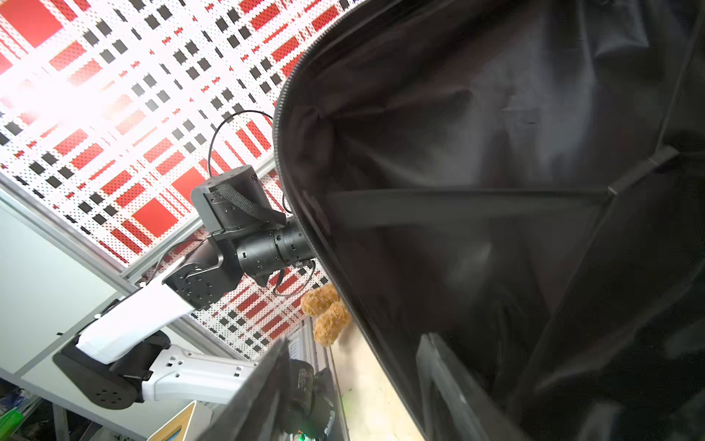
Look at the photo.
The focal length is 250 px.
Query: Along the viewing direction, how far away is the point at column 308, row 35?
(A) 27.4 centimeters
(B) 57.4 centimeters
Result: (B)
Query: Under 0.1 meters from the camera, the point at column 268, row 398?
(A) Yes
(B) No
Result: (A)
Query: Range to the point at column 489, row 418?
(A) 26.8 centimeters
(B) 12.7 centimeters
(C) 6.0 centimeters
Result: (C)
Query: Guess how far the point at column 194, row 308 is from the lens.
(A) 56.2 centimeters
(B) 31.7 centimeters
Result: (B)
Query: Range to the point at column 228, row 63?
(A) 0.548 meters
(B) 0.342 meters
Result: (A)
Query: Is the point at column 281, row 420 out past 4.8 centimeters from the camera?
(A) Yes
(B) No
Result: (A)
